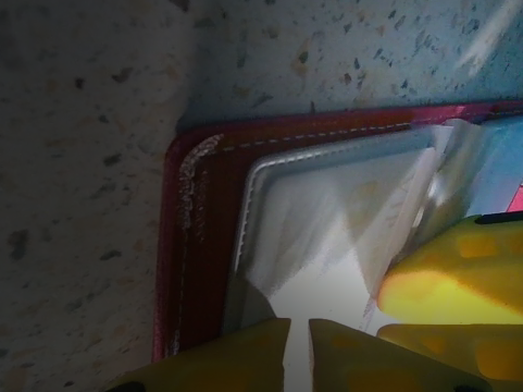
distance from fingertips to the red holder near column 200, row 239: 39 millimetres
